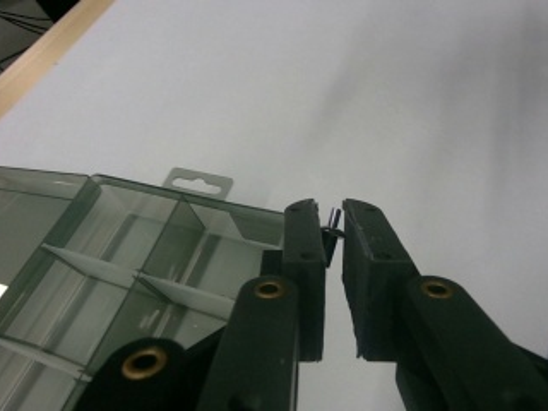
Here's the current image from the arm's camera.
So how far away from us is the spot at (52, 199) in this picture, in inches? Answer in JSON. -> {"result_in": 10.7}
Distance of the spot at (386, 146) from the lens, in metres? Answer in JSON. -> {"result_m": 0.251}
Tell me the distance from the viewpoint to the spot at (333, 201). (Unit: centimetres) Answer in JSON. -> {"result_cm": 23.6}
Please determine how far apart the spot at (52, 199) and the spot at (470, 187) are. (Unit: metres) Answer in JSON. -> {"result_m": 0.282}
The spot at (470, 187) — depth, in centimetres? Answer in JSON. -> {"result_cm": 22.1}
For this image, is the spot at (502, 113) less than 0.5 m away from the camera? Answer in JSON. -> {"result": true}
